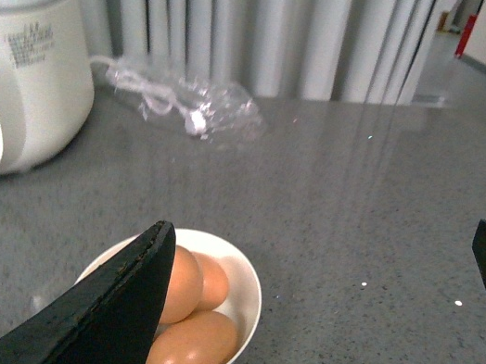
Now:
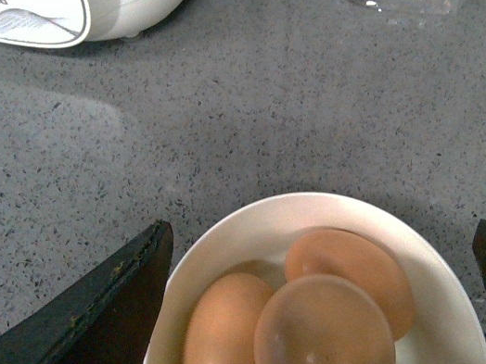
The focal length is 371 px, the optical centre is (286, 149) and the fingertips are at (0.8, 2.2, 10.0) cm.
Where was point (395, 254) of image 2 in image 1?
[216, 256]
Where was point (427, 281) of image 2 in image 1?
[234, 270]
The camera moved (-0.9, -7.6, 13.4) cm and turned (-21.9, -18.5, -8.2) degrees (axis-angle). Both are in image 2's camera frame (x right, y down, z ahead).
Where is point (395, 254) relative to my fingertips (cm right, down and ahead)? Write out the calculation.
Match in image 1: (216, 256)
Lens distortion: small
Corrected for the turn = (216, 256) rotated by (21.9, 18.5, 8.2) degrees = (334, 108)
Disparity in y = 108 - 254 = -146 px
Pixels from centre = 108 - 149 = -41 px
Depth = (focal length × move down - pixels from centre × move ahead) / disparity = (371 × (-7.6) - (-41) × 13.4) / (-146) = (-2819.6 - (-549.4)) / (-146) = -2270.2 / (-146) = 15.5 cm
Right of the camera = (x - centre x) × depth / focal length = (395 - 286) × 15.5 / 371 = 4.6 cm
Down from the camera = (y - centre y) × depth / focal length = (254 - 149) × 15.5 / 371 = 4.4 cm
From the fingertips = (right, down, depth) - fingertips = (4.6, 4.4, 15.5) - (0.8, 2.2, 10.0) = (3.8, 2.2, 5.5) cm
Between the fingers? no
